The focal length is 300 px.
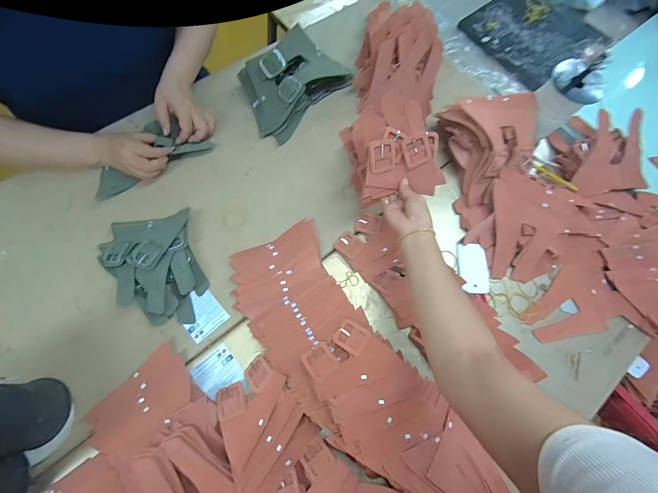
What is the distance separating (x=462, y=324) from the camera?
37.0cm

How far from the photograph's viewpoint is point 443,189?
67.2 centimetres

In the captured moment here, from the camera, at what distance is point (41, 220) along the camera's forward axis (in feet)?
1.882

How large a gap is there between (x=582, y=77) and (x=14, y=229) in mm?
1088

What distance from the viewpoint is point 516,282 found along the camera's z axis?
0.609 meters

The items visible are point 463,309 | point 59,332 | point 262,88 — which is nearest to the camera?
point 463,309

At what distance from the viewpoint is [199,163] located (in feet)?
2.099

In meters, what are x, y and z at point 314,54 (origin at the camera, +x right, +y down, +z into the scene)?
(-0.032, -0.429, 0.676)

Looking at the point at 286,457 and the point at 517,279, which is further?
the point at 517,279

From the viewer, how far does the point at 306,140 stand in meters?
0.684

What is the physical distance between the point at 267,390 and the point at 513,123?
2.245 ft

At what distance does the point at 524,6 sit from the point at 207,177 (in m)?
0.958

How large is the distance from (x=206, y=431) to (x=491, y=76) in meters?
0.985

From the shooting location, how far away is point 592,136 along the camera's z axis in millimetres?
641

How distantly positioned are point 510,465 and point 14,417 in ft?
1.865

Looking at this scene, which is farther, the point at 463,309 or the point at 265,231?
the point at 265,231

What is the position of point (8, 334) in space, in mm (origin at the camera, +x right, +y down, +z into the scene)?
(-561, 154, 529)

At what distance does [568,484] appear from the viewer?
0.611 ft

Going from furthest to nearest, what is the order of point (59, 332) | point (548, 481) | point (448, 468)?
point (59, 332)
point (448, 468)
point (548, 481)

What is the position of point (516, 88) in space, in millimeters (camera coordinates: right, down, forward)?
(469, -396, 755)

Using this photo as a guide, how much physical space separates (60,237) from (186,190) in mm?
245

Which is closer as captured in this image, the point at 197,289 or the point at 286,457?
the point at 286,457

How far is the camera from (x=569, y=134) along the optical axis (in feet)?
2.260
